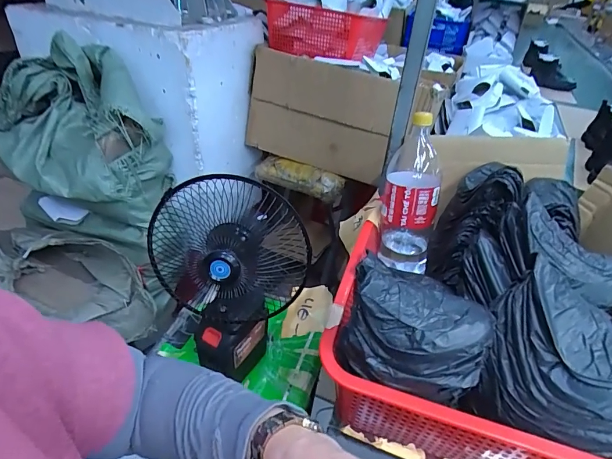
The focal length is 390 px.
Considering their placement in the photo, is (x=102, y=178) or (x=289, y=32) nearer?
(x=102, y=178)

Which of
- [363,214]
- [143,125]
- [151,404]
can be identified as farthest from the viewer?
[143,125]

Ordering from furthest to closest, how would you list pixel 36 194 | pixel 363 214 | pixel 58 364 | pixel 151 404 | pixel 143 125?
pixel 36 194
pixel 143 125
pixel 363 214
pixel 151 404
pixel 58 364

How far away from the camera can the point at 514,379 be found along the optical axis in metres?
0.413

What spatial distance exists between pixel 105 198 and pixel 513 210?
3.070 ft

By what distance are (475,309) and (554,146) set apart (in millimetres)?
443

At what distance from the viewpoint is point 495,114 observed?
50.30 inches

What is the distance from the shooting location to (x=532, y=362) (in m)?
0.401

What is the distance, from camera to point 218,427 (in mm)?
243

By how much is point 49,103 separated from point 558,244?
3.867ft

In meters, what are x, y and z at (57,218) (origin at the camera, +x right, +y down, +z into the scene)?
(-0.766, -0.033, 1.195)

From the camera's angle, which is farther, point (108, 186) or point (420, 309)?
point (108, 186)

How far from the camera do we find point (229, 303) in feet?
2.026

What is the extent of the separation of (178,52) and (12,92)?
0.443 meters

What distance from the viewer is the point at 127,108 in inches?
37.11

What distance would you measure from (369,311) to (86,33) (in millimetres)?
1169

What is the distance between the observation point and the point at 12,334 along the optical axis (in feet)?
0.646

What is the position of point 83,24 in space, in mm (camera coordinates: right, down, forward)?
(-622, -574, 1085)

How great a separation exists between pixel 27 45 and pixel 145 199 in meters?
0.671

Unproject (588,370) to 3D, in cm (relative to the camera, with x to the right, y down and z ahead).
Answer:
(27.1, 13.6, 37.0)

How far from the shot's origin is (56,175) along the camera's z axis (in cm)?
100.2

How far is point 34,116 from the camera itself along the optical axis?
1.027 m
